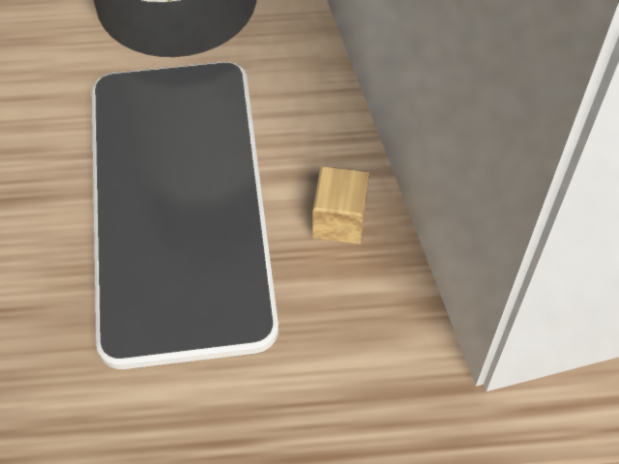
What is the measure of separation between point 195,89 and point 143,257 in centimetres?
9.8

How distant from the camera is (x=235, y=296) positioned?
0.422 m

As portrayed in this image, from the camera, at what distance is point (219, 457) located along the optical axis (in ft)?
1.288

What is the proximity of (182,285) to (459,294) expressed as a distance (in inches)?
4.74

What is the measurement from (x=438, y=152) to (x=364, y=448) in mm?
124

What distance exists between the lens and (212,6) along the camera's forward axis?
18.99 inches

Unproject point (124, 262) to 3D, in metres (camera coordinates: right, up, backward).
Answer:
(-0.082, -0.014, -0.431)

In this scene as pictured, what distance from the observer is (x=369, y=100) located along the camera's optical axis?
0.479 meters

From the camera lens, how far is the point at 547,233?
0.299 m

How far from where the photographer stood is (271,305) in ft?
1.376

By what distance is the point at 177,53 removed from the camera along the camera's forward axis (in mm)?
502

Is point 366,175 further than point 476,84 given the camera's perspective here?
Yes

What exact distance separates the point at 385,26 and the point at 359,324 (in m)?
0.130

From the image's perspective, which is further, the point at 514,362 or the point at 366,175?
the point at 366,175

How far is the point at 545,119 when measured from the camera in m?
0.272

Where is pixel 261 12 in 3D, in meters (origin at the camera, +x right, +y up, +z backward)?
(-0.026, 0.118, -0.521)

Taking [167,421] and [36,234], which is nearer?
[167,421]
